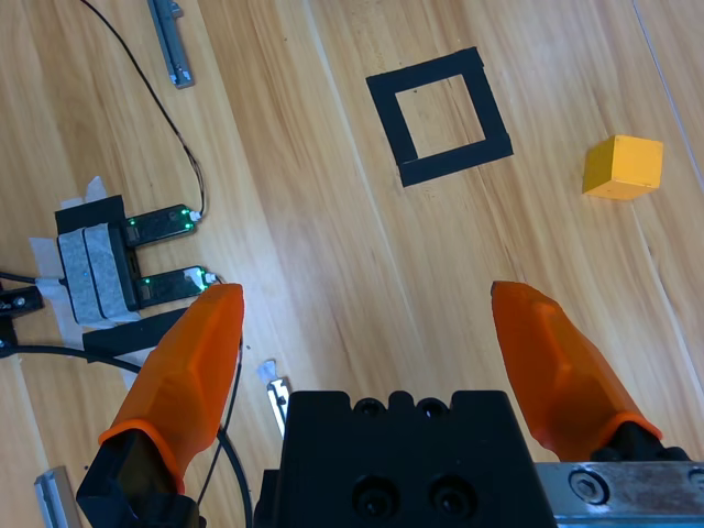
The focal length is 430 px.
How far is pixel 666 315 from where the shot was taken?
0.370 meters

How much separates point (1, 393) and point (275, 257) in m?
0.244

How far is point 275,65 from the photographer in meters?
0.369

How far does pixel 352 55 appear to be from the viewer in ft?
1.223

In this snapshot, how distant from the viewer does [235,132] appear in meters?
0.364

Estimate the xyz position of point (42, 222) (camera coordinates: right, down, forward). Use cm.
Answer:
(-25.6, -4.2, 35.2)

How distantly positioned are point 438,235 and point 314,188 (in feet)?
0.369

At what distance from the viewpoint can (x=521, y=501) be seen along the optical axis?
2.49 inches

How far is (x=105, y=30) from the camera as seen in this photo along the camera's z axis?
364 millimetres

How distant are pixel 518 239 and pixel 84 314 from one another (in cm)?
35.7

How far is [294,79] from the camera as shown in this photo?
36.9 centimetres

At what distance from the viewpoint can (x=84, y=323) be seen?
13.04 inches

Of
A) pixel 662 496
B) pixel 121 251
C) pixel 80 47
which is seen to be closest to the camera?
pixel 662 496

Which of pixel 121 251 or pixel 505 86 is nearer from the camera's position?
pixel 121 251

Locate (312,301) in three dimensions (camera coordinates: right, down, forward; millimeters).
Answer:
(-32, 24, 358)

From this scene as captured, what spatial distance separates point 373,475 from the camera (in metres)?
0.067

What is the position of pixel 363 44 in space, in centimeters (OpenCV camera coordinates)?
(1.0, -19.9, 37.4)

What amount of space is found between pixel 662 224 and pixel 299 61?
13.71 inches

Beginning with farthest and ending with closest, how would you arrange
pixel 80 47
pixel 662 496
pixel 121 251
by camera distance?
pixel 80 47
pixel 121 251
pixel 662 496

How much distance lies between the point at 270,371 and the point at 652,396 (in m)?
0.326

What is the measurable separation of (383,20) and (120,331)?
1.136ft

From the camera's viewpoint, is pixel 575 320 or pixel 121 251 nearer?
pixel 121 251

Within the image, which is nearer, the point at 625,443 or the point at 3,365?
the point at 625,443
